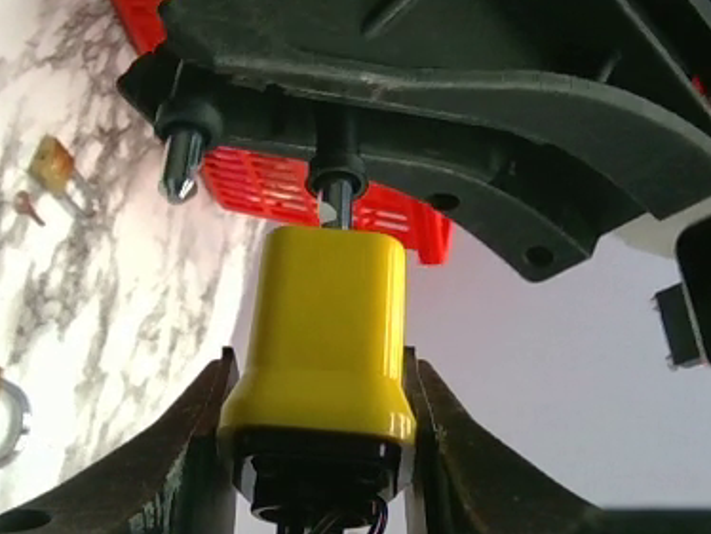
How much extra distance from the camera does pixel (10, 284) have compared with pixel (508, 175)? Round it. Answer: Just about 31 centimetres.
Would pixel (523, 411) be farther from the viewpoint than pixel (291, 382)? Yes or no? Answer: Yes
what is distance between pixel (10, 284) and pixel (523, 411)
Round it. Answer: Straight line: 49 centimetres.
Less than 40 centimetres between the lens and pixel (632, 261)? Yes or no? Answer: No
